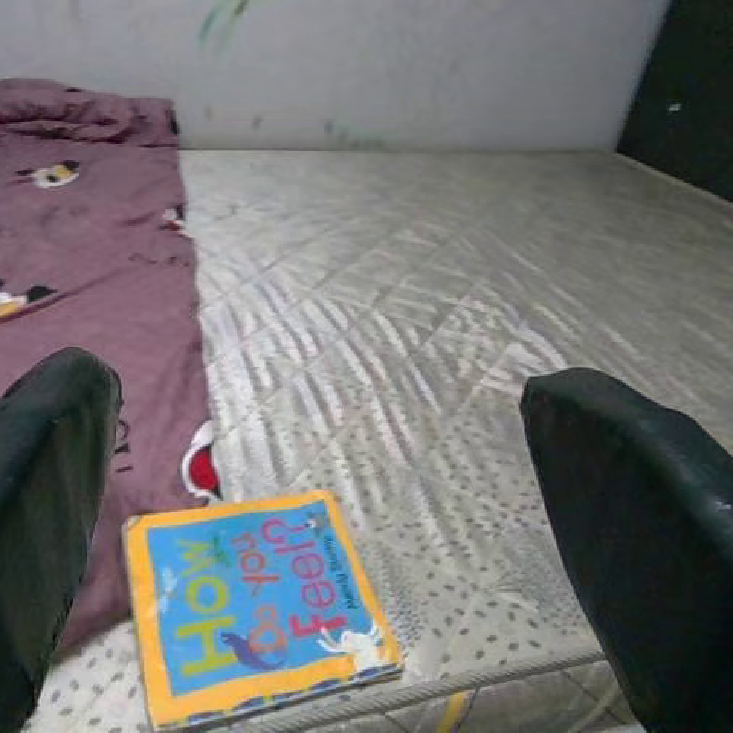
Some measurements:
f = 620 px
Judging by the image, how wide do you think the colourful book is?
Approx. 17.9 cm.
